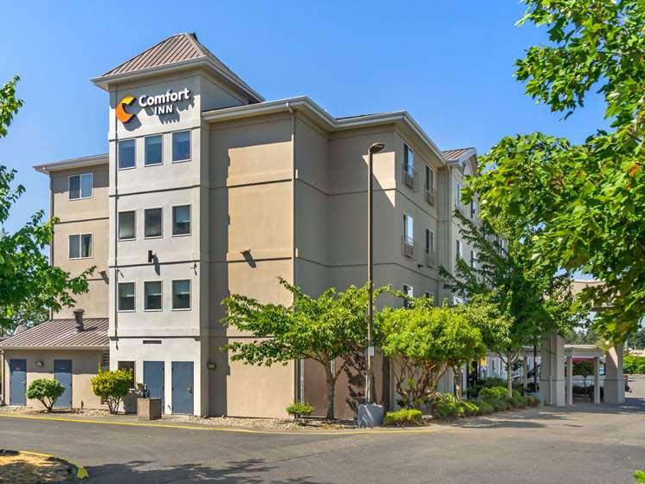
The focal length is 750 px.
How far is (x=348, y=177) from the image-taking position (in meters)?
32.7

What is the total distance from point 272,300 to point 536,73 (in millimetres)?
22640

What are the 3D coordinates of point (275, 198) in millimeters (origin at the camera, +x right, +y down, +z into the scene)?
(-1915, -1768, 30405)

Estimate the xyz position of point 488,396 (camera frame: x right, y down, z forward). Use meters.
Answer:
(7.53, 7.01, 34.49)

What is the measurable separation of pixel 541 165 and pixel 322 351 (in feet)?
63.8

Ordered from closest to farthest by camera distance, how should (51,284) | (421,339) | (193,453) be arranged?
(51,284), (193,453), (421,339)

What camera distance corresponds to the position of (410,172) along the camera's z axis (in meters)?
34.2

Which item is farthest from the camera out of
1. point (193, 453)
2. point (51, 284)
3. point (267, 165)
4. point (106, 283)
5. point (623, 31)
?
point (106, 283)

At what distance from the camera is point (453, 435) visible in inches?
873

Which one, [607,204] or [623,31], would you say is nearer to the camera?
[607,204]

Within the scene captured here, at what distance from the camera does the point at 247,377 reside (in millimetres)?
30127

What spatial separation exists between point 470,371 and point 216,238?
19.3 meters

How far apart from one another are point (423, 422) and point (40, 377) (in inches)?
765

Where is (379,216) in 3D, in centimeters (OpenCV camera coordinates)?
(244, -112, 3231)

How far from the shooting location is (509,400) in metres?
34.7

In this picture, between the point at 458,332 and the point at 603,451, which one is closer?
the point at 603,451

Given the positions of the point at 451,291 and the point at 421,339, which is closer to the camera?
the point at 421,339

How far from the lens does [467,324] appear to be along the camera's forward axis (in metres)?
27.0

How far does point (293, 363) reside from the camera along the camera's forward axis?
29433mm

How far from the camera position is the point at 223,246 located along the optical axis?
31.2 meters

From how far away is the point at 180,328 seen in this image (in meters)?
30.7

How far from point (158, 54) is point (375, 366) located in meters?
16.6

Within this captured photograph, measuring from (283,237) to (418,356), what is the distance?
7.99 metres
